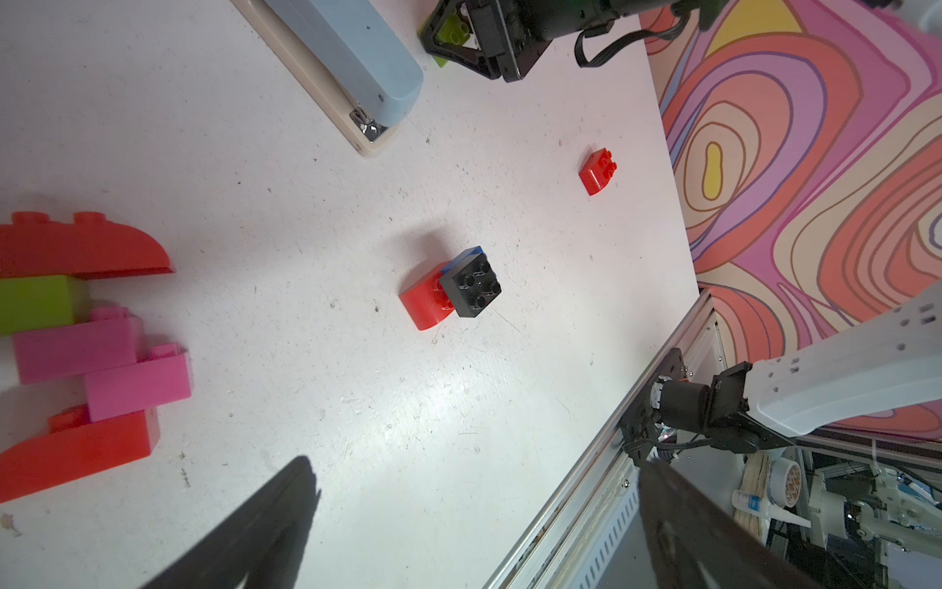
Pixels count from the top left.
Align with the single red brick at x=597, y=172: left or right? right
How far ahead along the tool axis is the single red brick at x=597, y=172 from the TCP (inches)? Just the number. 14.4
